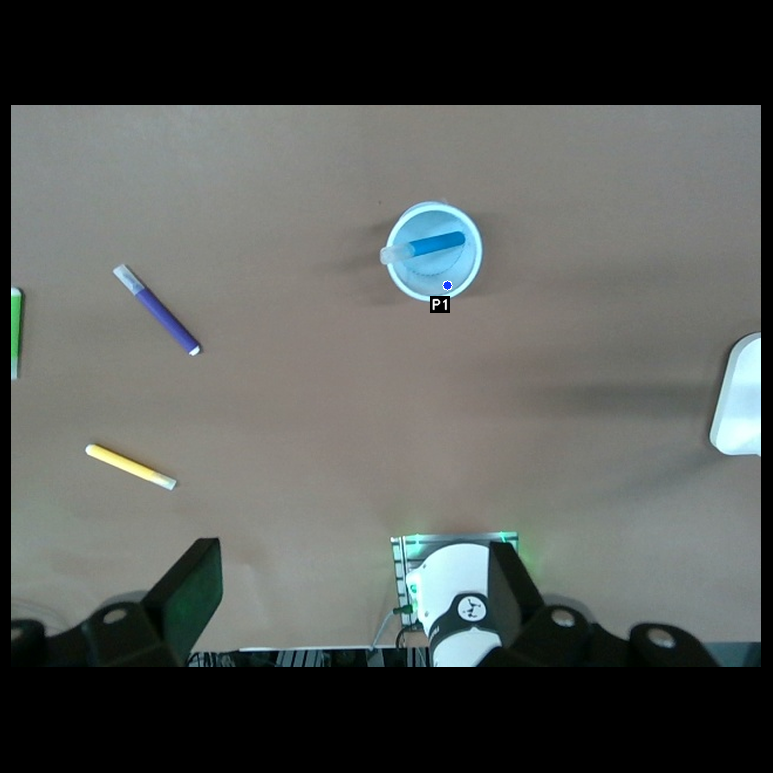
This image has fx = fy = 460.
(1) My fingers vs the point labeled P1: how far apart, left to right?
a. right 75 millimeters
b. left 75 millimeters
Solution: a. right 75 millimeters
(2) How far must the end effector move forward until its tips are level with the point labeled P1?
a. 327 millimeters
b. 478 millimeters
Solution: a. 327 millimeters
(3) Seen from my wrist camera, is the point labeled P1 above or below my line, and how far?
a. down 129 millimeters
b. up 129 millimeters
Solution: b. up 129 millimeters
